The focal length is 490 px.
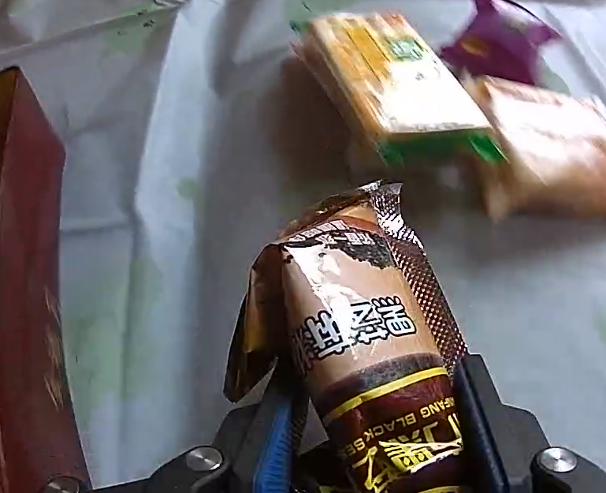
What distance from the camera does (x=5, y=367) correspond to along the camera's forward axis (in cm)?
11.2

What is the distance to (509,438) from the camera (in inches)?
3.10

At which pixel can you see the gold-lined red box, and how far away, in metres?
[28, 240], 0.156 metres

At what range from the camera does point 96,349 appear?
0.165 meters

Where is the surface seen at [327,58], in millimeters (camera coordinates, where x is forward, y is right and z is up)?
(185, 8, 75)

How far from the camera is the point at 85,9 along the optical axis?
11.99 inches

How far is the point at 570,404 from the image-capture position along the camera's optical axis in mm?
137

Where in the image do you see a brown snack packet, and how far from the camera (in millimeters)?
(367, 358), 96 millimeters

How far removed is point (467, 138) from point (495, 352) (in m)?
0.077

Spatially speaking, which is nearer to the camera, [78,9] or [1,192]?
[1,192]

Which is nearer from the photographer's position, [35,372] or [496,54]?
[35,372]

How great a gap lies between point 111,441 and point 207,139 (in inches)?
5.38

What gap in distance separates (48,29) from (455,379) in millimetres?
354

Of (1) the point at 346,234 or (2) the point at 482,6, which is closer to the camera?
(1) the point at 346,234

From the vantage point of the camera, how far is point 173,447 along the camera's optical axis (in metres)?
0.146

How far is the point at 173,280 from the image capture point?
18.0 centimetres

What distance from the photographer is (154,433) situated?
0.490 ft

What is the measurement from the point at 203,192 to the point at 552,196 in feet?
0.462

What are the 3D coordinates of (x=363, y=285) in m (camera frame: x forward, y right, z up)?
(0.106, 0.013, -0.009)
